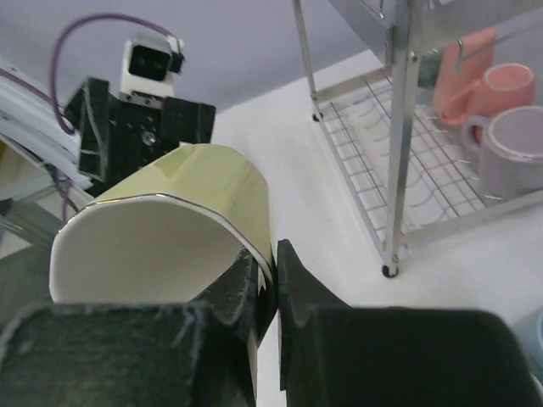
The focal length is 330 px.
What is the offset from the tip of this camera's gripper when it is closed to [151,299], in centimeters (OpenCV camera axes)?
(-5.6, 2.7, 0.7)

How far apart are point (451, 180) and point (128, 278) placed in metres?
0.545

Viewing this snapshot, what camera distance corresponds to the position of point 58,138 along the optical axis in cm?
48.1

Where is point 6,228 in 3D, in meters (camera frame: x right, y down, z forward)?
(-0.747, 0.064, 0.916)

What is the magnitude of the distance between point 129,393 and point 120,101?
0.386 meters

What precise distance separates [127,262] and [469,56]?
21.16 inches

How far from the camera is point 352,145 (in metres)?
0.651

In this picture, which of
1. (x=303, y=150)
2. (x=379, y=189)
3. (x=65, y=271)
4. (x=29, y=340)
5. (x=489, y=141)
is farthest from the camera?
(x=303, y=150)

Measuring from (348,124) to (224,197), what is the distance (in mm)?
617

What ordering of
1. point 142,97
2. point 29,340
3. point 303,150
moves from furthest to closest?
point 303,150
point 142,97
point 29,340

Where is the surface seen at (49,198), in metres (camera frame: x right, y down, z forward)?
(-0.653, -0.020, 0.957)

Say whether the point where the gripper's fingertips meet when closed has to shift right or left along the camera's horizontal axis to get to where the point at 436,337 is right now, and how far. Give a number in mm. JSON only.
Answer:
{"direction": "right", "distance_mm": 18}

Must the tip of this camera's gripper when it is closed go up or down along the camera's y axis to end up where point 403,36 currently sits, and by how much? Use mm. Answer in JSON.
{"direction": "up", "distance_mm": 124}

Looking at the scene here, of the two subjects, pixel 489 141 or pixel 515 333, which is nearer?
pixel 515 333

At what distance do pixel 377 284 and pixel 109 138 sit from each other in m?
0.397

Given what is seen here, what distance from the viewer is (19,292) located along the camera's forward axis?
1471 millimetres

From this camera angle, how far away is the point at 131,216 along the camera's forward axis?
0.144m

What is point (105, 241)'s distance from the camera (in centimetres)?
13.5

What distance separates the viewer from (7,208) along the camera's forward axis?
0.882 meters

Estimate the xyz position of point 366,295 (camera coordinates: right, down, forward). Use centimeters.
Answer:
(13.7, 13.0, 47.9)

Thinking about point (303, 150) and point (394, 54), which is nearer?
point (394, 54)

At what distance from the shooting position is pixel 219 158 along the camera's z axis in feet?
0.540

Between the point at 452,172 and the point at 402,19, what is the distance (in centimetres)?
42.7

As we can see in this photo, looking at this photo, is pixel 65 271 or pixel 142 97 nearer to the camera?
pixel 65 271

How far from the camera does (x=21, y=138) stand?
1.634 feet

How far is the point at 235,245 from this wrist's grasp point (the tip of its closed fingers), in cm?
2.7

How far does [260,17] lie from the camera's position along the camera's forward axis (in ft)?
2.537
